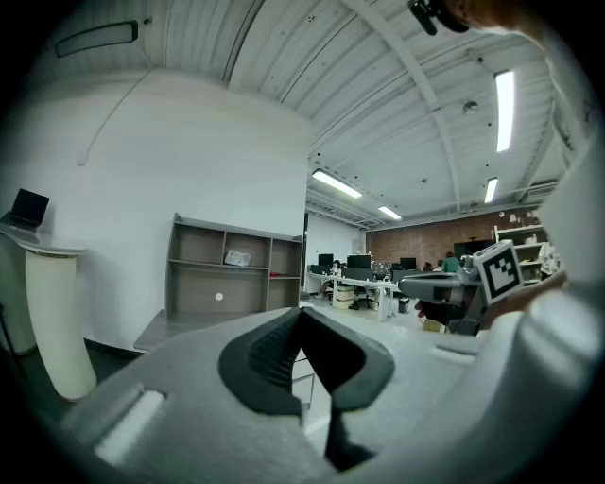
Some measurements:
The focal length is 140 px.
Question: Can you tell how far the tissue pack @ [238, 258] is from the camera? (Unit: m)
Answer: 0.842 metres.

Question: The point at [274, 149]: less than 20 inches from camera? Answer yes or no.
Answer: No.

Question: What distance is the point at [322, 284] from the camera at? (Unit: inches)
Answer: 165.7 inches.

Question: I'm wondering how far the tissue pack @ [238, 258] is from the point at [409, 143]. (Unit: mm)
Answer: 2696 millimetres.

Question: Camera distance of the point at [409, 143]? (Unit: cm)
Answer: 161.8 centimetres.

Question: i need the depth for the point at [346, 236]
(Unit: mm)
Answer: 5090 millimetres.

